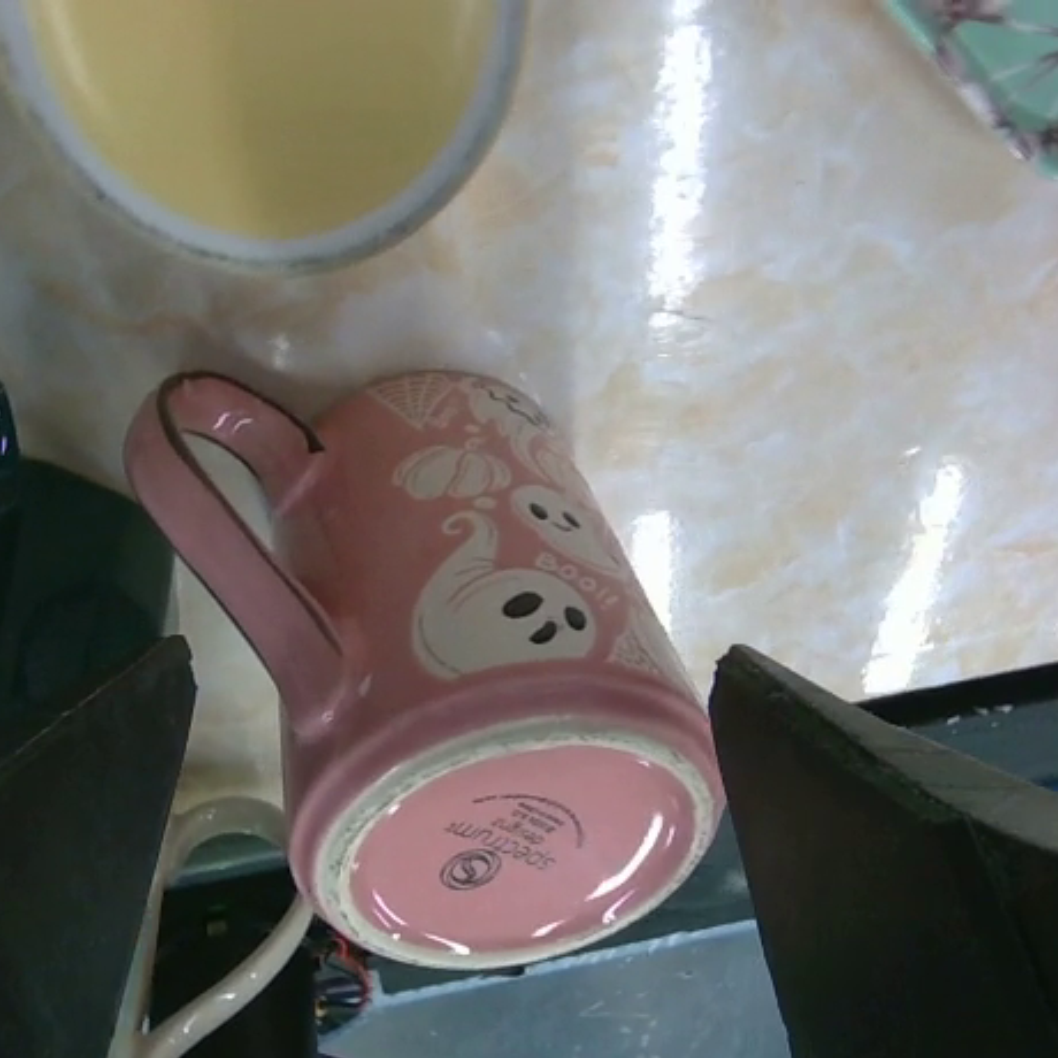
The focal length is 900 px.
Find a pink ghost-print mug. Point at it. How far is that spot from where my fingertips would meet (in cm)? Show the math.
Where the fingertips would meet: pixel (445, 669), depth ≈ 14.9 cm
Pink ghost-print mug: pixel (502, 780), depth ≈ 15.4 cm
Ahead = object depth - fingertip depth = 15.4 - 14.9 = 0.5 cm
Right of the fingertips ≈ 1.0 cm
Down from the fingertips ≈ 2.0 cm
Straight-line distance = sqrt(ahead^2 + right^2 + down^2) = sqrt(0.5^2 + 1.0^2 + 2.0^2) = 2.3 cm
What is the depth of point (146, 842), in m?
0.129
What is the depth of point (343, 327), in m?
0.222
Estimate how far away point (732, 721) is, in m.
0.137
